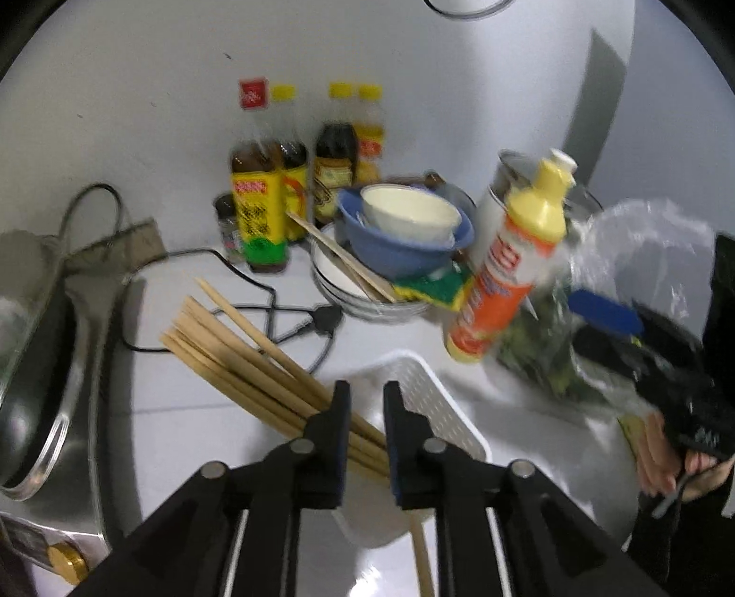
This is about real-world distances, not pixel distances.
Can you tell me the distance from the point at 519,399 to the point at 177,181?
56.5 cm

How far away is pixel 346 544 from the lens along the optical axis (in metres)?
0.187

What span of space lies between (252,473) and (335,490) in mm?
25

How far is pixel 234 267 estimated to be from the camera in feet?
1.308

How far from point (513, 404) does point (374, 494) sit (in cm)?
19.4

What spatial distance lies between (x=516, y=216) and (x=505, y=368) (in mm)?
212

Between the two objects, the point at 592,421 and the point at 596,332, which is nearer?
the point at 596,332

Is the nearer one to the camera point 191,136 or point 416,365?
point 416,365

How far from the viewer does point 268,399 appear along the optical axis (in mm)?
133

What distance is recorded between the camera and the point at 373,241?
308 mm

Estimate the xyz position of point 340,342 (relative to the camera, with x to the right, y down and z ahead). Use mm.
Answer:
(-32, 52, 337)

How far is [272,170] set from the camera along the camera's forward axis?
0.968 ft

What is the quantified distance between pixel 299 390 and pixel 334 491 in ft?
0.287

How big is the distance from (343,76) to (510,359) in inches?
18.08

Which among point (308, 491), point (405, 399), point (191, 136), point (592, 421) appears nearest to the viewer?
point (308, 491)

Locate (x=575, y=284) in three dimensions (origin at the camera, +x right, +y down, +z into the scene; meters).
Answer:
(0.161, -0.013, 0.183)

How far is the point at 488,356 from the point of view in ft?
1.129

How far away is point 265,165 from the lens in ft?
0.944

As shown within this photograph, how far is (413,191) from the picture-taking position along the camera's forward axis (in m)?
0.382

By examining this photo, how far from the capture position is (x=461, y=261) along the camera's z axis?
0.367 m

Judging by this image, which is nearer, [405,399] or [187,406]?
[405,399]

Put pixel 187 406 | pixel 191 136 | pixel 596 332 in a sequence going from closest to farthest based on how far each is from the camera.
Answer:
pixel 596 332, pixel 187 406, pixel 191 136

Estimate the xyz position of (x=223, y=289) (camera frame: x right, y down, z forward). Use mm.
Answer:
(-203, -15, 375)
